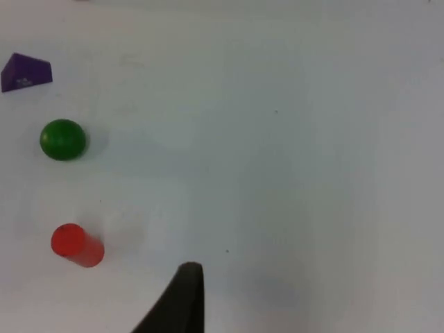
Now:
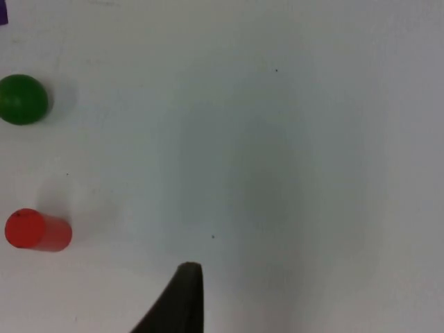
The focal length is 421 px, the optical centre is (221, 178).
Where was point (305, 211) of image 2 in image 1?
[306, 227]
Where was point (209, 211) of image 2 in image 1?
[222, 229]
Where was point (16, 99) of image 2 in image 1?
[61, 139]
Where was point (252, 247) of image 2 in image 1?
[260, 259]
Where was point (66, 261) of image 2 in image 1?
[99, 274]
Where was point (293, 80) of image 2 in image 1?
[290, 118]
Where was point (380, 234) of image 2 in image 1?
[373, 245]
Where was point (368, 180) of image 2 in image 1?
[359, 198]
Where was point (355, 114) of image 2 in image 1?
[345, 144]
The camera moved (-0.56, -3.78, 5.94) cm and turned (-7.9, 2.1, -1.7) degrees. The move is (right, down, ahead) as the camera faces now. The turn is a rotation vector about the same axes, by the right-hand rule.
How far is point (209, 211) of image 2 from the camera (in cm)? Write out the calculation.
Same point in image 1: (222, 229)
Lens distortion: small
Corrected for the turn = (222, 229) rotated by (7.9, -2.1, 1.7) degrees = (206, 170)
Disparity in y = 170 - 211 = -41 px
Pixels from centre = 170 - 178 = -8 px
Depth = (focal length · move down - pixels from centre · move ahead) / disparity = (421 · (-3.78) - (-8) · 5.94) / (-41) = (-1591.38 - (-47.52)) / (-41) = -1543.86 / (-41) = 37.7 cm
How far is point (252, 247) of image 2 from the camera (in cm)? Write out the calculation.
Same point in image 1: (260, 259)
Lens distortion: small
Corrected for the turn = (260, 259) rotated by (7.9, -2.1, 1.7) degrees = (242, 201)
Disparity in y = 201 - 247 = -46 px
Pixels from centre = 201 - 178 = 23 px
Depth = (focal length · move down - pixels from centre · move ahead) / disparity = (421 · (-3.78) - 23 · 5.94) / (-46) = (-1591.38 - 136.62) / (-46) = -1728 / (-46) = 37.6 cm
